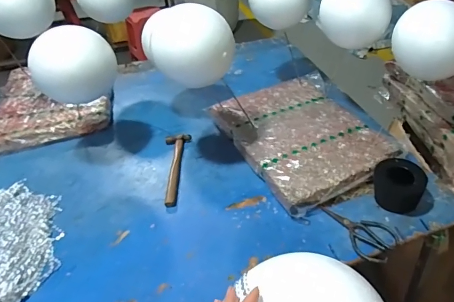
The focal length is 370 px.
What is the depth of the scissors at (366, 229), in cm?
80.2
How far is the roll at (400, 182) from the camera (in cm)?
87.6
